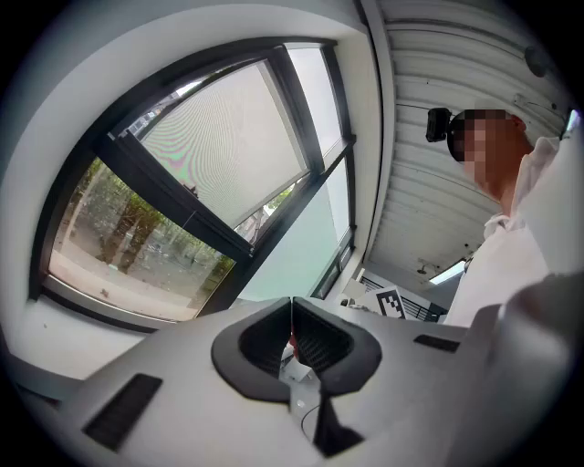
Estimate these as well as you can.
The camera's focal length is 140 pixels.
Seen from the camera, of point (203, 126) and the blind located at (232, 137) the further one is the blind located at (232, 137).
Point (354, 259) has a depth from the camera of 315.8cm.
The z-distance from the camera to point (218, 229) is 58.4cm.
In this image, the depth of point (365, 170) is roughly 147.8cm.
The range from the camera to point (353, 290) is 274.1cm.
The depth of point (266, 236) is 82.8cm.
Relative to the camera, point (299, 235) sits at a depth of 130.9cm.
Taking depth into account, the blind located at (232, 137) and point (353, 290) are 326.2cm apart.
